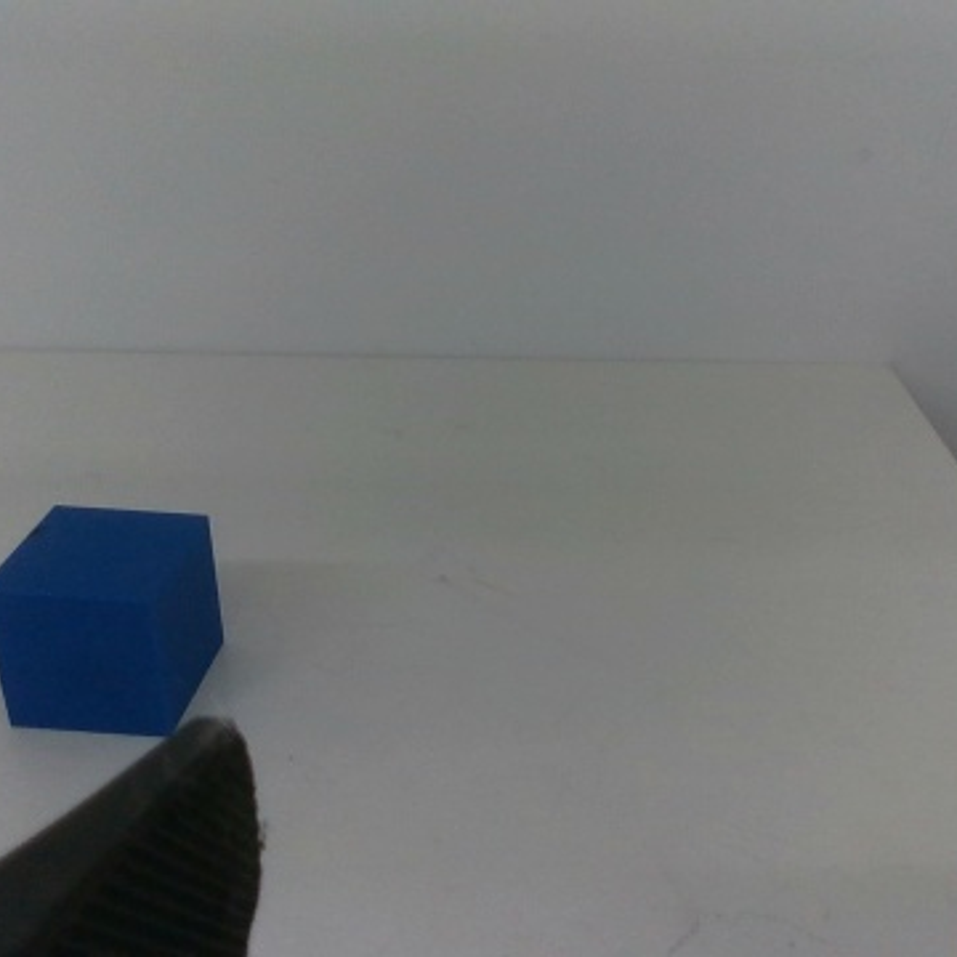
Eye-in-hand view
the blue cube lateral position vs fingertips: Left: 14.0 cm
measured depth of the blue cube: 35.1 cm
